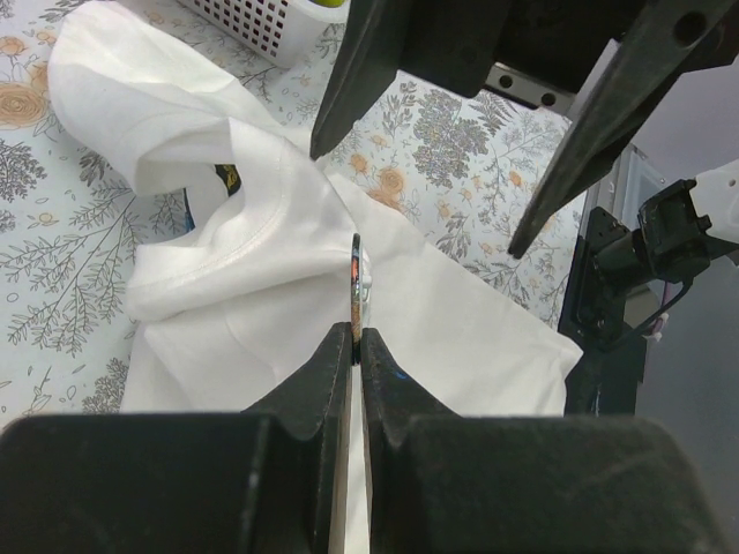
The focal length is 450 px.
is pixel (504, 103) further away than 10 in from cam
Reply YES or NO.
YES
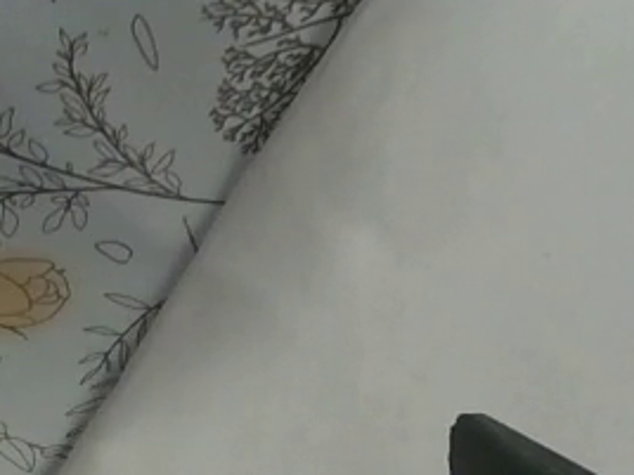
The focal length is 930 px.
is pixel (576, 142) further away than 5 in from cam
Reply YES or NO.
YES
